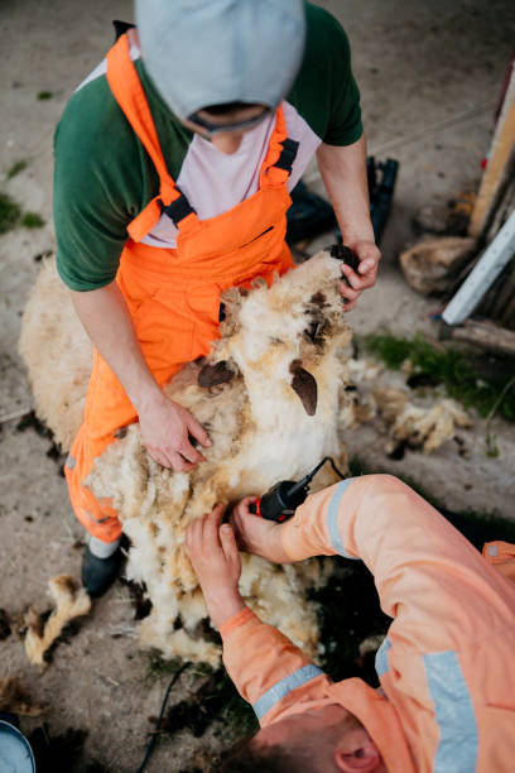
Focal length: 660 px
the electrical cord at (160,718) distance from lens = 1.77 meters
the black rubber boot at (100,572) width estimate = 0.11 meters
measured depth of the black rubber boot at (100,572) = 1.91 meters
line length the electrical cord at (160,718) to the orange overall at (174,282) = 1.18 meters
